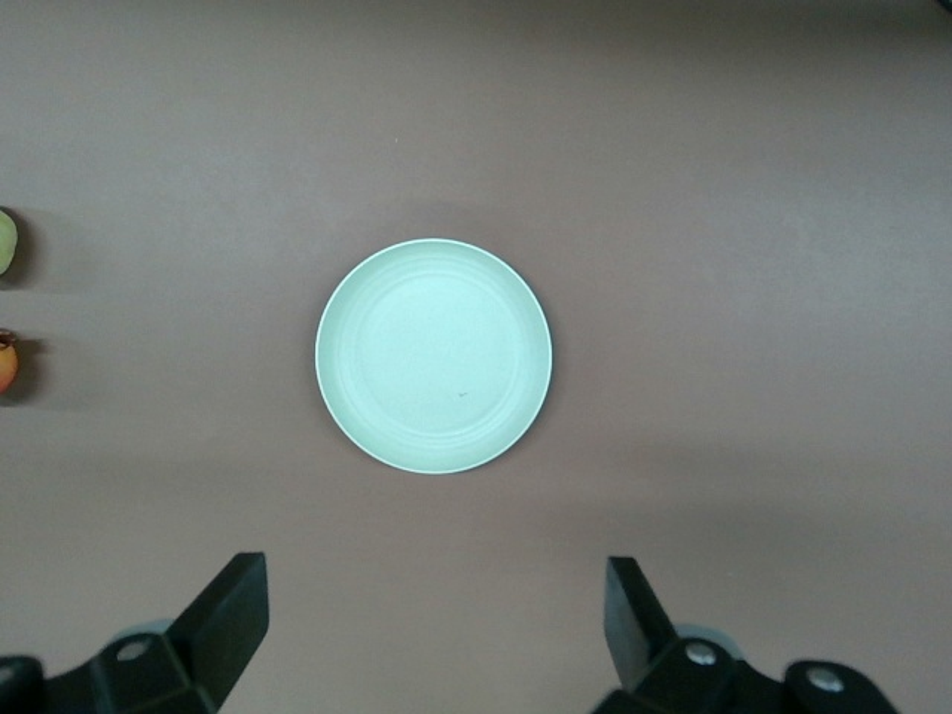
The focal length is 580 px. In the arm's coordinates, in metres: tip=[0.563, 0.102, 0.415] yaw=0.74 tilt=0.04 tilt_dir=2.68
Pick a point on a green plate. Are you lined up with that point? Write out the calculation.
Green plate: pixel (432, 354)
Going straight down, the gripper lands at: (471, 387)
Offset right in the picture ≈ -0.038 m
Offset up in the picture ≈ 0.034 m
Picture right, in the arm's axes = (cos(yaw), sin(yaw)) = (cos(0.74), sin(0.74)) = (0.738, 0.674)
Picture up, in the arm's axes = (-sin(yaw), cos(yaw)) = (-0.674, 0.738)
Move = offset right * picture right + offset up * picture up = -0.038 * (0.738, 0.674) + 0.034 * (-0.674, 0.738) = (-0.051, -0.001) m
New position = tip + move = (0.563, 0.102) + (-0.051, -0.001) = (0.512, 0.101) m
Length of the move = sqrt((-0.051)^2 + (-0.001)^2) = 0.051 m
Lined up (within 0.02 m)? 0.051 >= 0.02, so no
